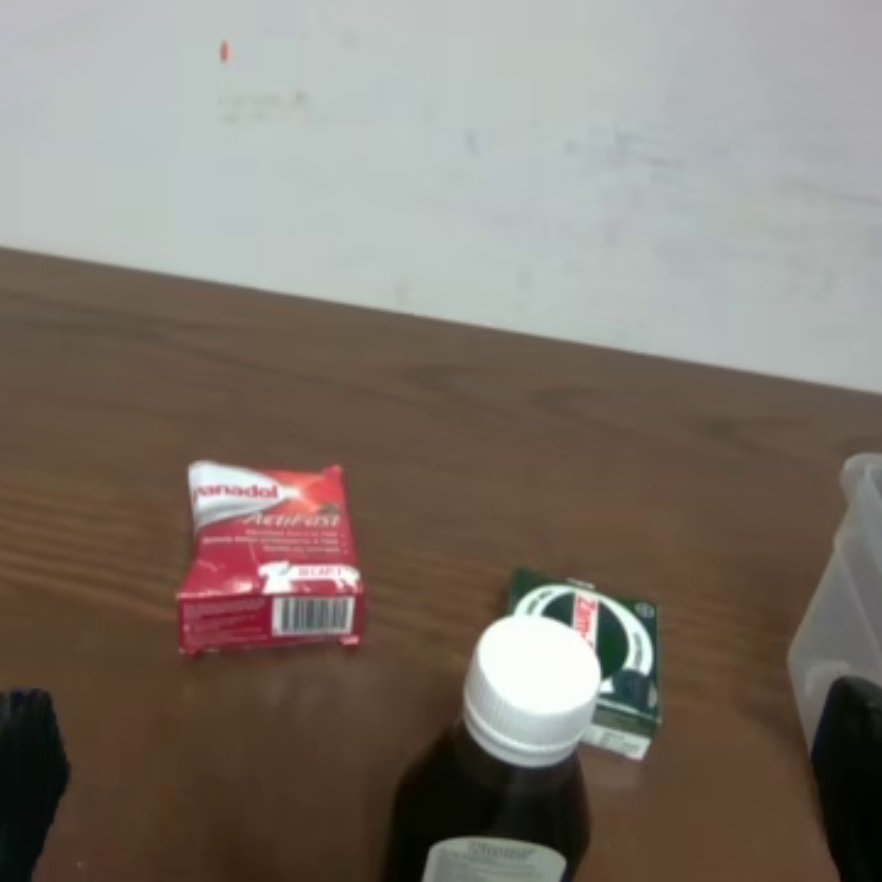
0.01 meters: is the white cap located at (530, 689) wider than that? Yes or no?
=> yes
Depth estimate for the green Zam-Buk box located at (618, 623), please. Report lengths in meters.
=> ~0.317 meters
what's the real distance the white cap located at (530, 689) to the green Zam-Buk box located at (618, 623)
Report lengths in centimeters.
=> ~15.3 centimeters
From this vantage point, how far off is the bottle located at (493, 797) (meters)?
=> ~0.186 meters
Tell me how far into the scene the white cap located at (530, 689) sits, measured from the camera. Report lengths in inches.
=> ~6.9 inches
